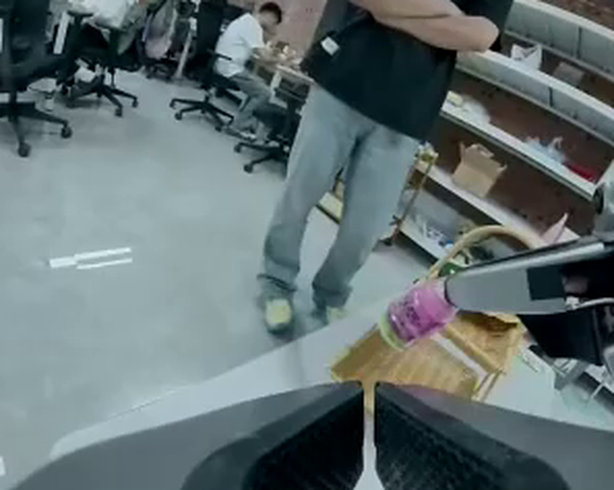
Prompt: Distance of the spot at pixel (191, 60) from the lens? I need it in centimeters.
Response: 250.2

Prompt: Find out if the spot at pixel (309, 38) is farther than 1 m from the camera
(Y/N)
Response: Y

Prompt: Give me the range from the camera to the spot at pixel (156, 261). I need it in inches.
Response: 46.9

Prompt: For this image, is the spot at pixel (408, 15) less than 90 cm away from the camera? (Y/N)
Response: Y

